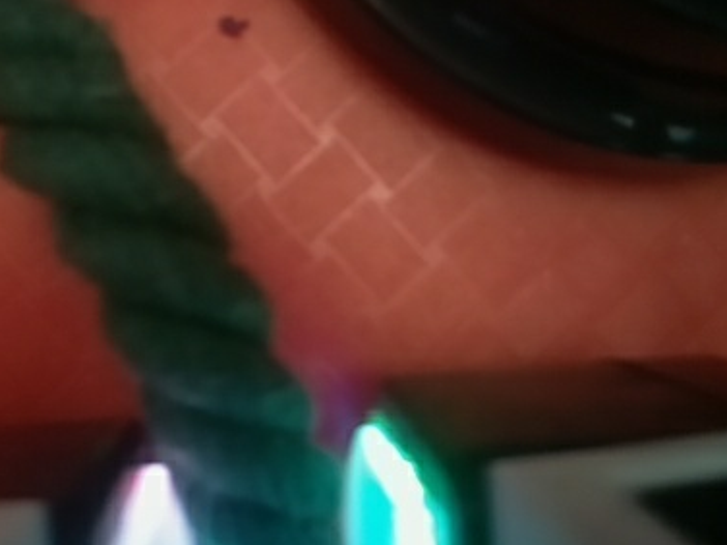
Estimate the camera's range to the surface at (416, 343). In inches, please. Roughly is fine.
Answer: Close to 3 in.
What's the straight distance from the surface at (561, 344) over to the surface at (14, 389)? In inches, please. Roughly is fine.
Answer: ~2 in
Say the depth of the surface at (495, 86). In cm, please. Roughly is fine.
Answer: I'd say 6 cm.
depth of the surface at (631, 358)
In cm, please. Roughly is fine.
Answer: It's about 7 cm away.
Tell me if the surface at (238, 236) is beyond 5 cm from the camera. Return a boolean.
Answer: true
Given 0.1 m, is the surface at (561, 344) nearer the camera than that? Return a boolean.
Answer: true
